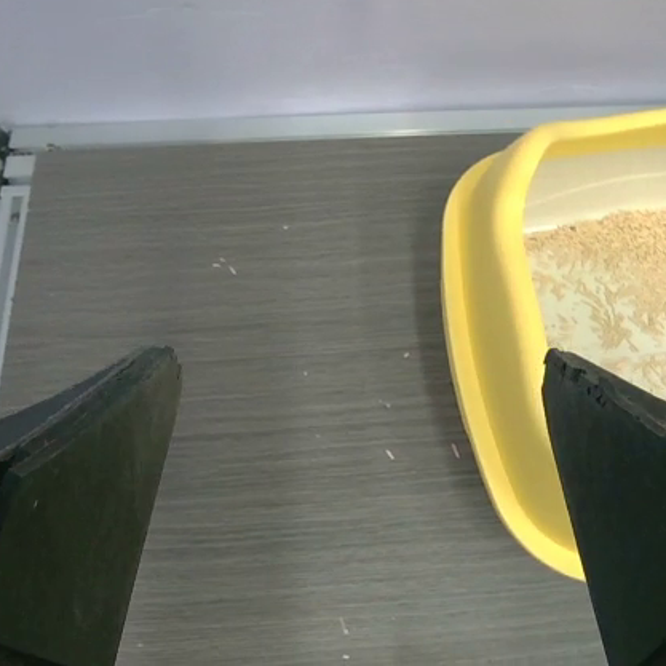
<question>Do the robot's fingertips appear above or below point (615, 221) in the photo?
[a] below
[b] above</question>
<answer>a</answer>
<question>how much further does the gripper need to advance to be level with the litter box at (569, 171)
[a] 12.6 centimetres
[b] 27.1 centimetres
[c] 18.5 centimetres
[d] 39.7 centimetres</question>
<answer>b</answer>
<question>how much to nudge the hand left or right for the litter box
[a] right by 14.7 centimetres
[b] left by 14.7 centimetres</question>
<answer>a</answer>
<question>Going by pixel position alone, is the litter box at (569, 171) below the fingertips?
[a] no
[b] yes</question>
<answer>a</answer>
